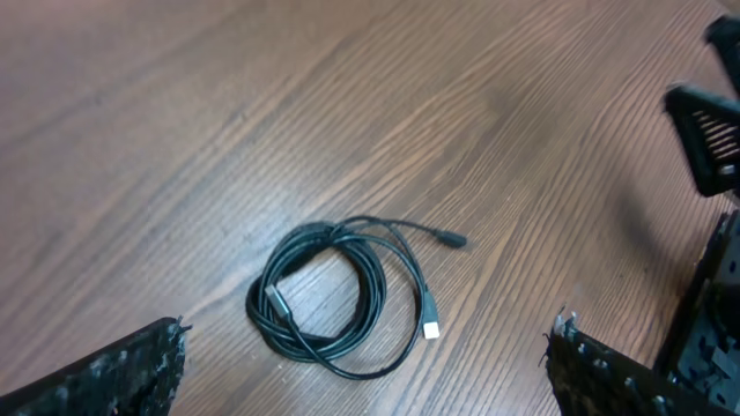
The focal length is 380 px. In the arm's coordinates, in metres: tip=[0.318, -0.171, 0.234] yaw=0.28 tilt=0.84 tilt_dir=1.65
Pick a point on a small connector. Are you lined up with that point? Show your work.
Small connector: pixel (430, 318)
Spot straight below the gripper: (307, 346)
Error right in the image ≈ 0.111 m
Error up in the image ≈ 0.026 m
Image right, in the arm's axes = (cos(yaw), sin(yaw)) = (cos(0.28), sin(0.28)) = (0.961, 0.276)
Image up, in the arm's axes = (-sin(yaw), cos(yaw)) = (-0.276, 0.961)
Move = error right · image right + error up · image up = 0.111 · (0.961, 0.276) + 0.026 · (-0.276, 0.961) = (0.099, 0.056) m
Goal = tip + move = (0.318, -0.171) + (0.099, 0.056) = (0.417, -0.115) m
Distance to move = √(0.099² + 0.056²) = 0.114 m
Lined up (within 0.02 m)? 0.114 ≥ 0.02, so no
